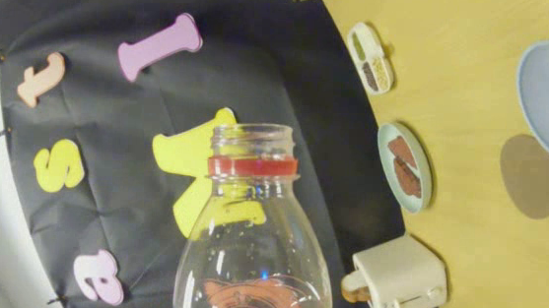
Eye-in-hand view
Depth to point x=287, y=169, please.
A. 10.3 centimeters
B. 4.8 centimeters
A
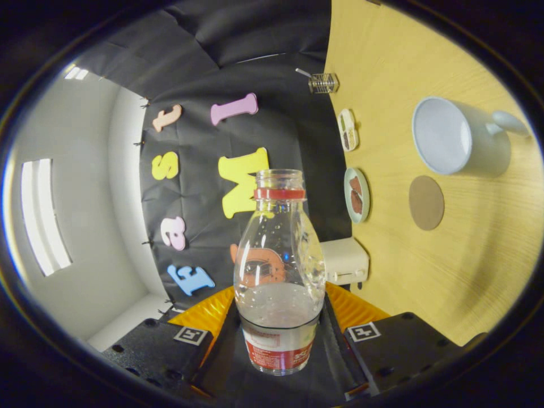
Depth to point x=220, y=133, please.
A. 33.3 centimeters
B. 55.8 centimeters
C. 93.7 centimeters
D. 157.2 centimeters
C
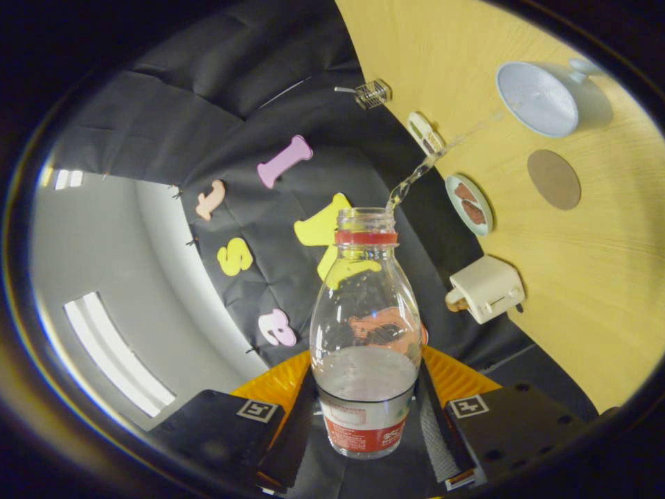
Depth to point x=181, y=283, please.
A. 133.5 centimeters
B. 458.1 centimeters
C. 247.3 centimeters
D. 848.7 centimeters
A
